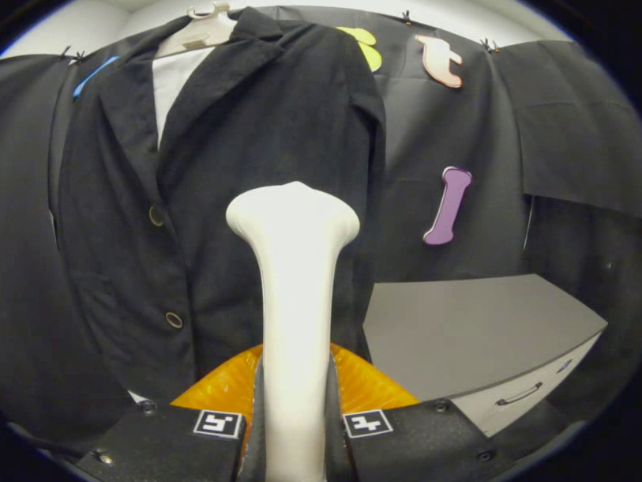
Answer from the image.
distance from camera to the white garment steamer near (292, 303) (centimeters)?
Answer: 11.3 centimeters.
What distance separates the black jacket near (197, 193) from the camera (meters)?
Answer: 0.176 meters.
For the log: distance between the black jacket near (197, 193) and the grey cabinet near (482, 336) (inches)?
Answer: 15.2 inches.
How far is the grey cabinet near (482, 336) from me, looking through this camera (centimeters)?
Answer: 27.3 centimeters.
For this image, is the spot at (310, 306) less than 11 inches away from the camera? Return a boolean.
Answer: True
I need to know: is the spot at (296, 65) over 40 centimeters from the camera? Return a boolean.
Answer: False
